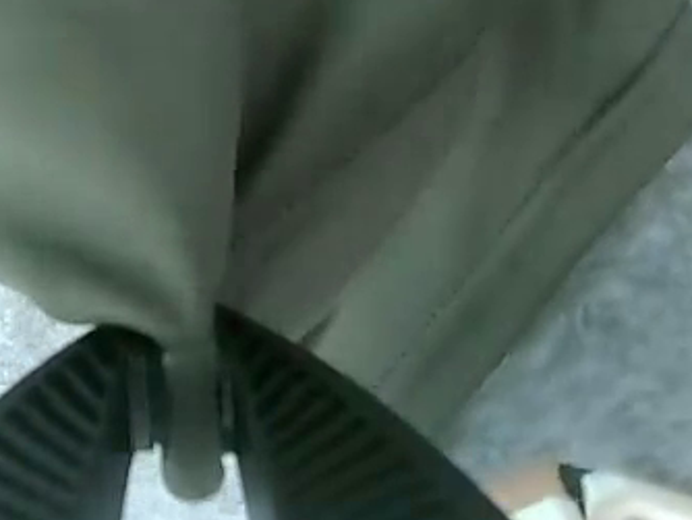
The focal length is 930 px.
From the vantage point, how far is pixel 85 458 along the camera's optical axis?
0.328ft

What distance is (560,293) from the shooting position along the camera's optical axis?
222mm

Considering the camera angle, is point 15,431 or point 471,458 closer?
point 15,431

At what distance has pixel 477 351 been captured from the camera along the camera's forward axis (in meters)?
0.212

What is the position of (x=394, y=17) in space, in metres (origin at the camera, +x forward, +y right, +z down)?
(0.177, 0.009, -0.046)

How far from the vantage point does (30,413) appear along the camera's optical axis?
10.4cm

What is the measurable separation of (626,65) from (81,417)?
136mm

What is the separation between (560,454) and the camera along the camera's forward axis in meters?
0.238

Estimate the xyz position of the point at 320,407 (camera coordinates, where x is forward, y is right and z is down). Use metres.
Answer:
(0.110, -0.003, 0.017)

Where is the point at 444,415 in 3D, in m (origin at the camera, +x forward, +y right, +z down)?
(0.224, 0.022, 0.035)

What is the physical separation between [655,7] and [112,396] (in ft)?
0.467

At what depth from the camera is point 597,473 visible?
0.782 feet

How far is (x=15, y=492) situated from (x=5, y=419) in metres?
0.012

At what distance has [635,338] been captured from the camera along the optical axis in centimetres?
23.0

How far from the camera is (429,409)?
0.715 feet

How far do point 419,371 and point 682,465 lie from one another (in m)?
0.073

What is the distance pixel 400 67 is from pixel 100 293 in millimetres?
80

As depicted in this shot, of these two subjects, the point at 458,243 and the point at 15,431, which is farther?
the point at 458,243

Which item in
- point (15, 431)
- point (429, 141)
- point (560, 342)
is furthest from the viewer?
point (560, 342)

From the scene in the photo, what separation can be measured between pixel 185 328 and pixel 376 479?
0.132 feet

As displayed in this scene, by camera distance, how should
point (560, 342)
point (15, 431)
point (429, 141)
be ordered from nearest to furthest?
point (15, 431) → point (429, 141) → point (560, 342)

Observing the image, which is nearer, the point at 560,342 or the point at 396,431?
the point at 396,431

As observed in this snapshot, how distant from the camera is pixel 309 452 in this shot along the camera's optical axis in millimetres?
103
